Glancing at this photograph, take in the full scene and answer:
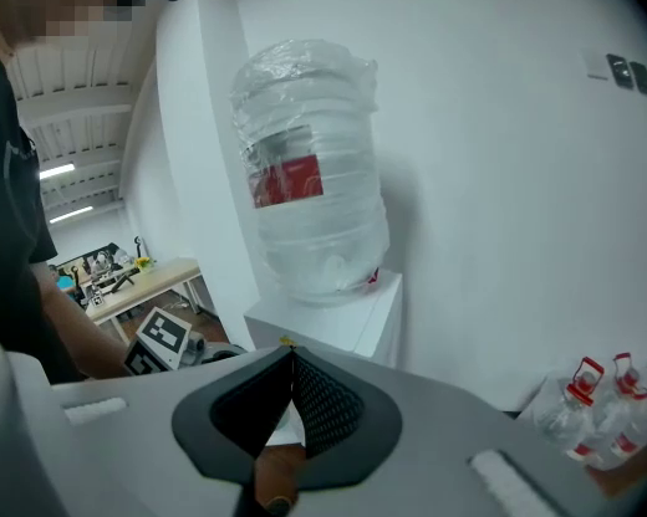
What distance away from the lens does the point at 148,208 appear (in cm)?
197.2

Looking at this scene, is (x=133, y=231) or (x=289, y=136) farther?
(x=133, y=231)

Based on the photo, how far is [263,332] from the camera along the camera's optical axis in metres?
0.39

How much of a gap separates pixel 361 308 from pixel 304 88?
0.39 meters

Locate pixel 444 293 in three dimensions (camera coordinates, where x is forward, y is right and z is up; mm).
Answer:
(590, 413, -118)

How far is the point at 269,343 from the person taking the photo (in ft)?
1.30

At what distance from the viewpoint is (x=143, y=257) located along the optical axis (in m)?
1.37

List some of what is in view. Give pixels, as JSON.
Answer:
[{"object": "white water dispenser", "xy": [335, 317]}, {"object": "large clear bottle", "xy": [312, 182]}]

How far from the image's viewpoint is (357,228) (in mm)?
312

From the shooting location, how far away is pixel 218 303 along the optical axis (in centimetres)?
101.4

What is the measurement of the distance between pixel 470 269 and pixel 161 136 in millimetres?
2406

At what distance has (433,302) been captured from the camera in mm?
618

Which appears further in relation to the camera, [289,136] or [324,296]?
[324,296]

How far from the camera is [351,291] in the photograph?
37.4 centimetres

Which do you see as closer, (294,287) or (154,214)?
(294,287)

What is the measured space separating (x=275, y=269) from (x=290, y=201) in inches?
5.87

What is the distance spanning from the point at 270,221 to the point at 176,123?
913mm

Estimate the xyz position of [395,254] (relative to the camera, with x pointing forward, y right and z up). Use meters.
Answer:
(0.631, 0.244, 0.015)
